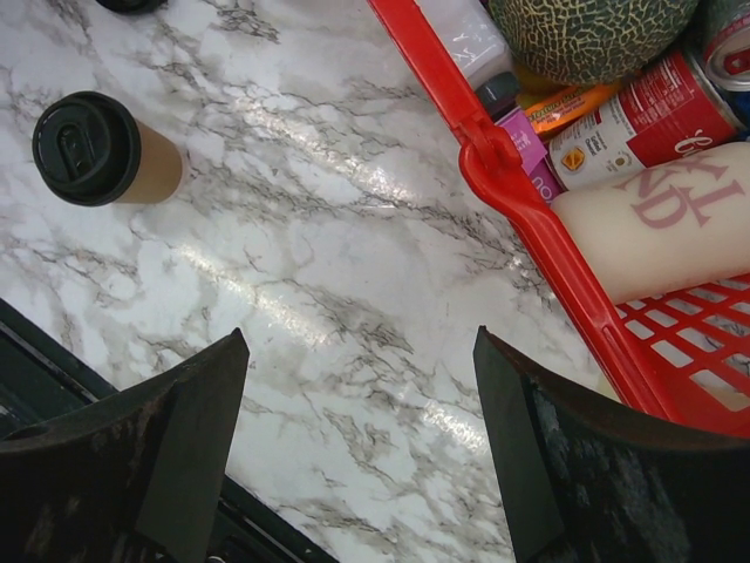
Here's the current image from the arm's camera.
Does the end effector have to travel left to line up with the red basket at [522, 229]?
[A] No [B] Yes
Answer: [A] No
What forward distance along the tool axis separates the fingertips from the takeout coffee at [115, 150]?
[A] 23.4 in [B] 5.2 in [C] 14.2 in [D] 8.6 in
Answer: [D] 8.6 in
The takeout coffee at [115, 150] on the left side of the tool?
[A] No [B] Yes
Answer: [B] Yes
Along the gripper's pointing direction, how far is the fingertip plane from the red basket at [522, 229]?
[A] 1.3 in [B] 2.4 in
Answer: [A] 1.3 in
